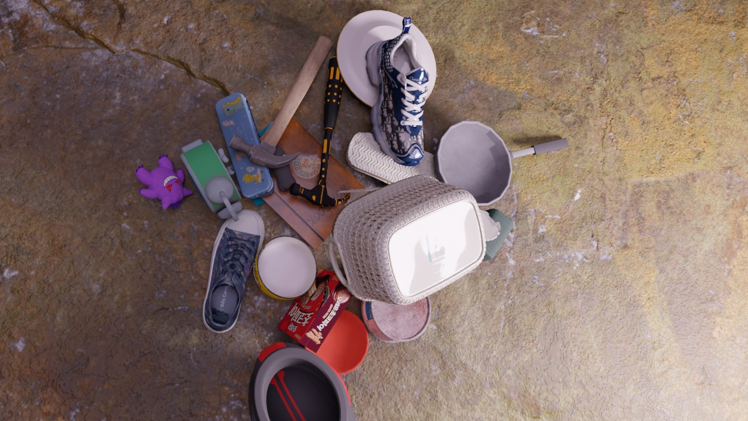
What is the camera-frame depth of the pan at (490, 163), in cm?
113.6
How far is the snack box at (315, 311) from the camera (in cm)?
96.2
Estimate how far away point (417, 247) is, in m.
0.815
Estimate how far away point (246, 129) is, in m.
0.998
